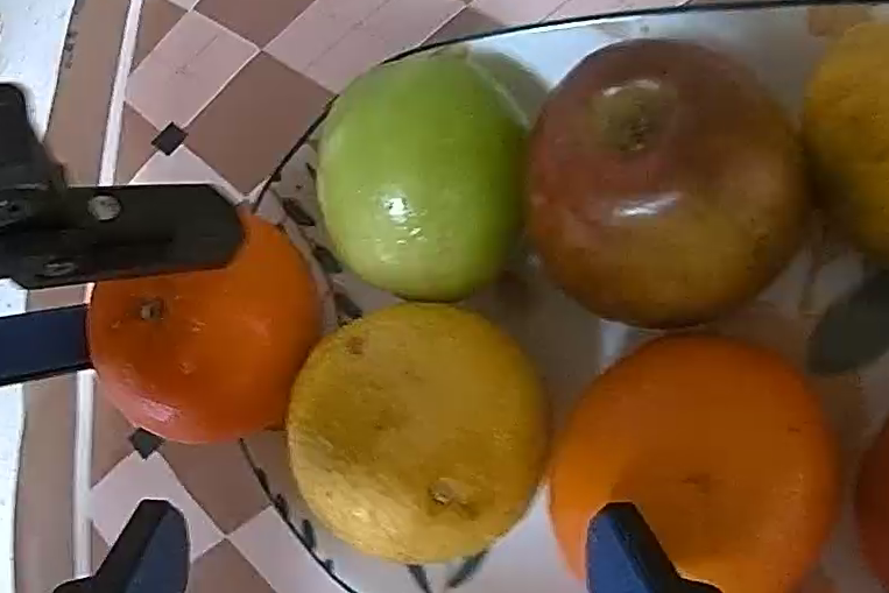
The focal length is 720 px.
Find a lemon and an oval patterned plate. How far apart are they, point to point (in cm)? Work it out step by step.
Lemon: at (418, 406), depth ≈ 14.1 cm
Oval patterned plate: at (858, 326), depth ≈ 15.0 cm
Difference across the image ≈ 11.1 cm
Depth difference = 15.0 − 14.1 = 0.9 cm
Straight-line distance = √(difference across the image² + depth difference²) = √(11.1² + 0.9²) = 11.1 cm
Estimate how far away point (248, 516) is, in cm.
23.5
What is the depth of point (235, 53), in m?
0.262
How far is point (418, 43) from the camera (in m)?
0.225
